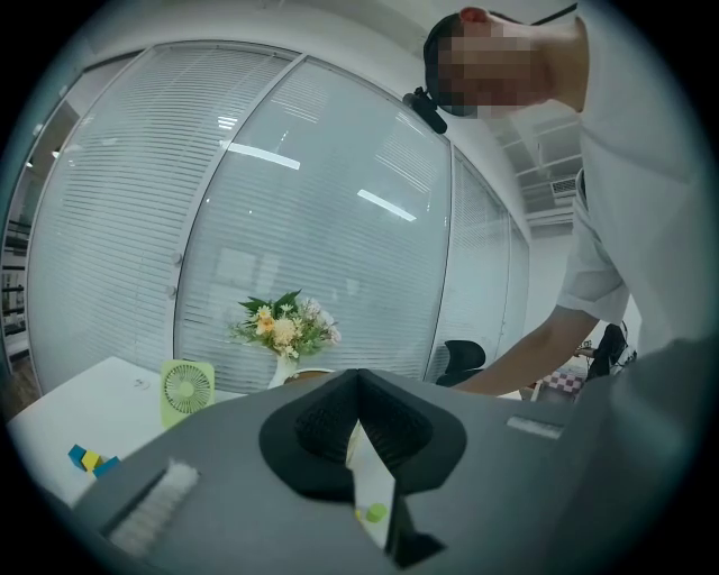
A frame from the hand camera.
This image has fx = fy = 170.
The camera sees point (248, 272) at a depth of 475 millimetres.
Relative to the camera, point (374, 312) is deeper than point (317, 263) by 110 millimetres.
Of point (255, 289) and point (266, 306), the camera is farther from point (255, 289).
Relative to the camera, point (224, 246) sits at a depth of 435 millimetres.
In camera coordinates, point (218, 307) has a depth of 432 millimetres.
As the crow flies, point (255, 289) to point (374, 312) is 446 millimetres.
